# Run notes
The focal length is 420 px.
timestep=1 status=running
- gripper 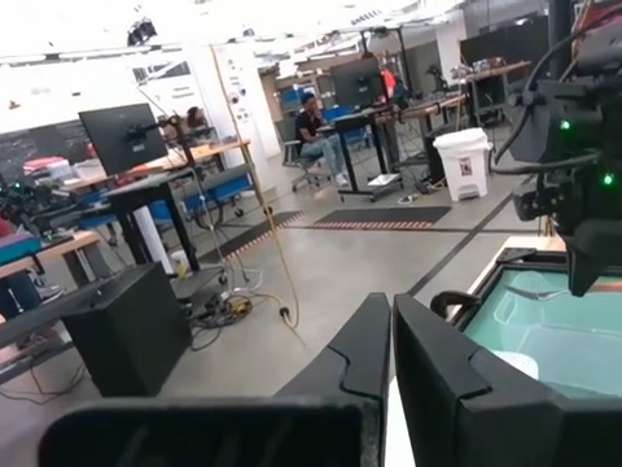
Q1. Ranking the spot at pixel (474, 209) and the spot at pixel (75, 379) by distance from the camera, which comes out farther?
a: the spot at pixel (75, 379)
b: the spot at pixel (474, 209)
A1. b

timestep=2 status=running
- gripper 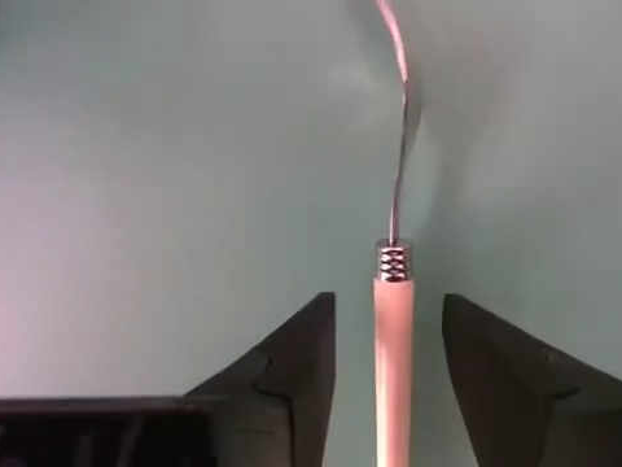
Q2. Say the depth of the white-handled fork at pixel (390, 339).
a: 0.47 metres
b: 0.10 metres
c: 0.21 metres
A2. b

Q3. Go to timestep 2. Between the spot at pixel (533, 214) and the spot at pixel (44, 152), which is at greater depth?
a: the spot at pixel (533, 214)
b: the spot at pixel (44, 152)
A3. b

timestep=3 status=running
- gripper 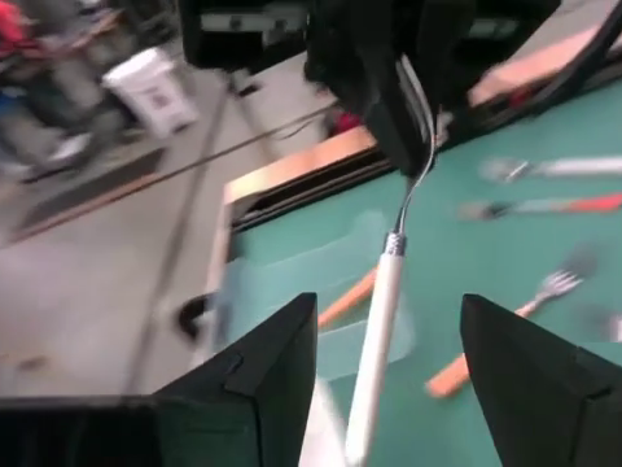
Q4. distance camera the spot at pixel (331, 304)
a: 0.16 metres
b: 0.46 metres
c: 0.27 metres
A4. b

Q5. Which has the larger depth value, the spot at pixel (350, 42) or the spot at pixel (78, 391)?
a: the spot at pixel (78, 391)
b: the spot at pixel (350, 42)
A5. a

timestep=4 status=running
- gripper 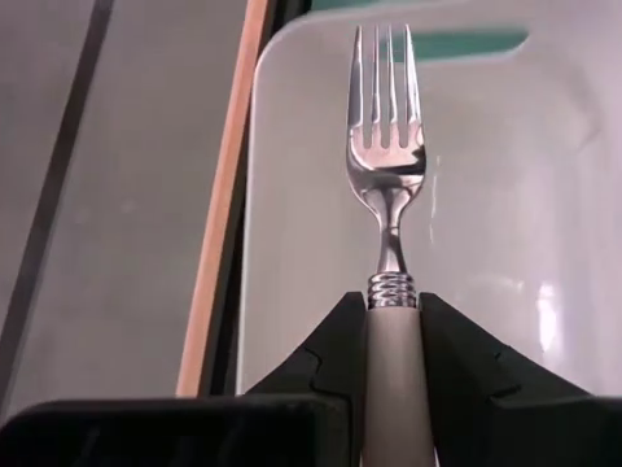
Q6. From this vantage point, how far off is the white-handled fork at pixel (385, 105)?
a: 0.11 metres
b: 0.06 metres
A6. a

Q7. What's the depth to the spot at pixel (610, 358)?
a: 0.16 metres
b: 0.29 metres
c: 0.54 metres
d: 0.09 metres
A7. a

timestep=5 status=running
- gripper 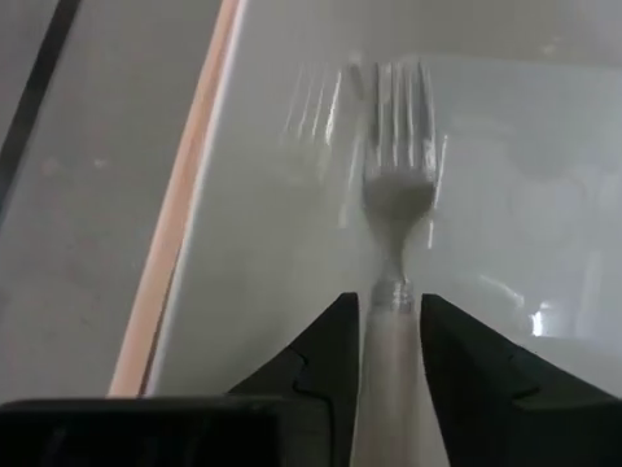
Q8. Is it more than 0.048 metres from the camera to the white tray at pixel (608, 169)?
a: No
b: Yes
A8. b

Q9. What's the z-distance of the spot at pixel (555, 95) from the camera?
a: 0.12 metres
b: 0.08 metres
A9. a

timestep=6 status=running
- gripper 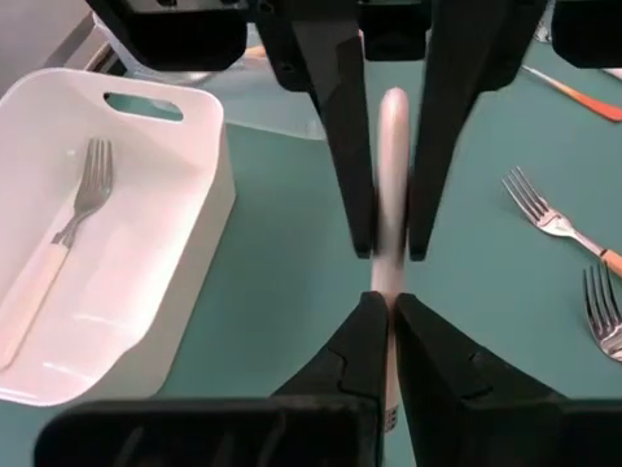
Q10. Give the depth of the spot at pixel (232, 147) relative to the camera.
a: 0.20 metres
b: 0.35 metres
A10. b

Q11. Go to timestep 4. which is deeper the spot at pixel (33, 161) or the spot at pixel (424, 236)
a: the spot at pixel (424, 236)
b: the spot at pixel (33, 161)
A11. b

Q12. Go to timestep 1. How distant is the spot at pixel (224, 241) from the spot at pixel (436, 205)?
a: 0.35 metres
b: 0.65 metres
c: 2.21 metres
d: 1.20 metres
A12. c

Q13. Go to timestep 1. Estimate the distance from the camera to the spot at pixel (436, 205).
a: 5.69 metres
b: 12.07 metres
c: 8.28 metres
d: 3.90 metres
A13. d

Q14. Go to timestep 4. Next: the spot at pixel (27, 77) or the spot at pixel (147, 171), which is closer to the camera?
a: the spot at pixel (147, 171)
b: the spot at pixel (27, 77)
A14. a

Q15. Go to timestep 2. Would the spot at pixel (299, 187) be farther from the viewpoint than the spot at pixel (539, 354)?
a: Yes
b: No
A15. a

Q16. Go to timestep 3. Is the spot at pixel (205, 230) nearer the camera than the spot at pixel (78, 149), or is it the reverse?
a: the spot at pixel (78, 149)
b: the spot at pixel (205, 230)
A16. b

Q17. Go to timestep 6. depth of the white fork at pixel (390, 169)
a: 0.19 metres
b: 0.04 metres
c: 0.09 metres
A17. c

